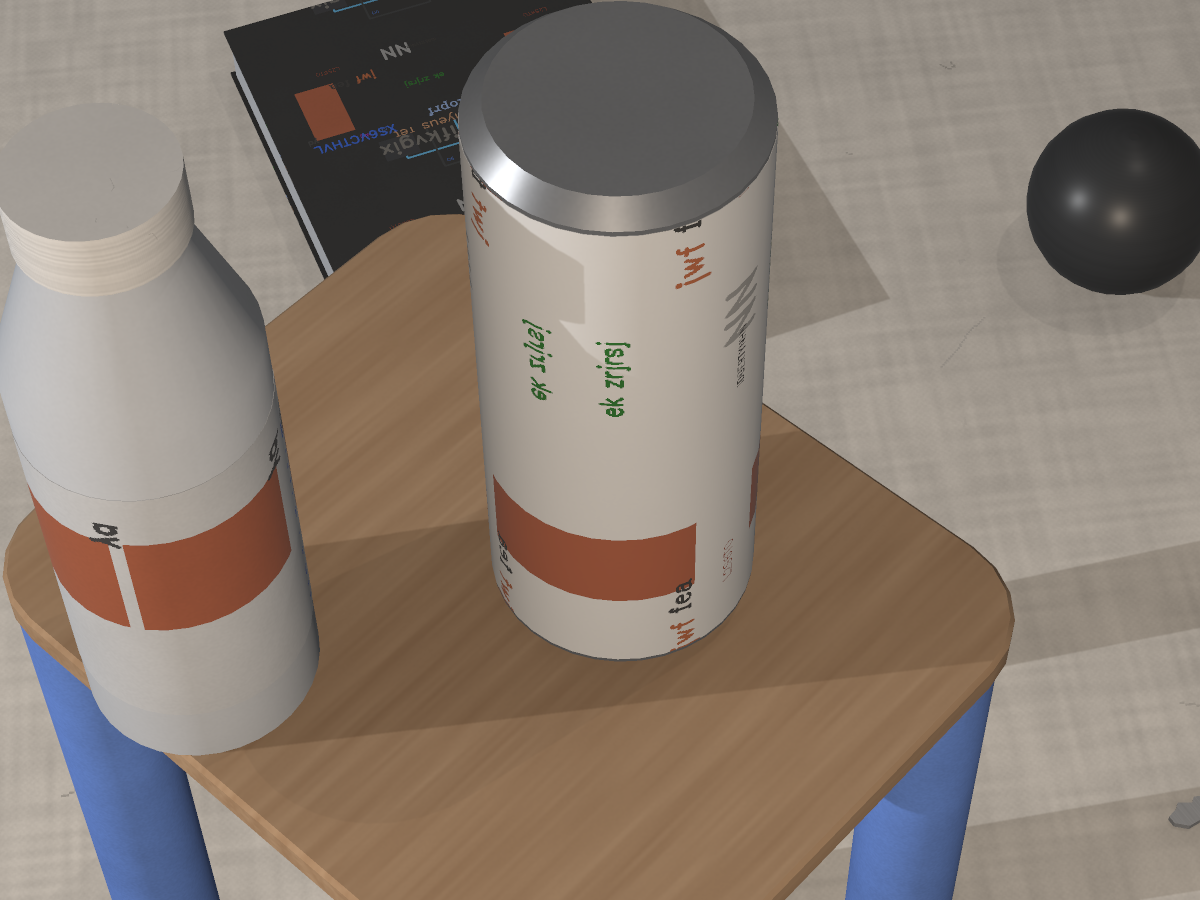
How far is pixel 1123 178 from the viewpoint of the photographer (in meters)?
0.809

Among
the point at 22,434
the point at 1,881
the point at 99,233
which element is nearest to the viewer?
the point at 99,233

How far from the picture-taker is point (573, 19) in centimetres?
45.0

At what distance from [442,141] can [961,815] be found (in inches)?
14.01

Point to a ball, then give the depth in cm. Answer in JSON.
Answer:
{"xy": [1117, 201], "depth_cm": 80.9}

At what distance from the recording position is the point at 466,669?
53.1 cm

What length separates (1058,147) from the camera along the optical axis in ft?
2.710

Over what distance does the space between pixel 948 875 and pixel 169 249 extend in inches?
10.77

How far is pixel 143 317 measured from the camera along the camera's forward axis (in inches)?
16.93

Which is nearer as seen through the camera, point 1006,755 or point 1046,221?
point 1006,755

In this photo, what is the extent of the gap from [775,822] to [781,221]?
1.291ft

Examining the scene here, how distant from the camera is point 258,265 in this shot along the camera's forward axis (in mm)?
865

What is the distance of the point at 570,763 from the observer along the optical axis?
51.7cm

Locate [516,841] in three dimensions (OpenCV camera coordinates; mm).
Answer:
(-16, 74, 507)

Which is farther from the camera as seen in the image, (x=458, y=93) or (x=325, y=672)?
(x=458, y=93)

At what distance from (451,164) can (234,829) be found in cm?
23.9

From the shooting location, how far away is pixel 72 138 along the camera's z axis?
1.398 feet

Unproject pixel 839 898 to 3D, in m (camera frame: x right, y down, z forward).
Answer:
(0.065, 0.121, 0.724)
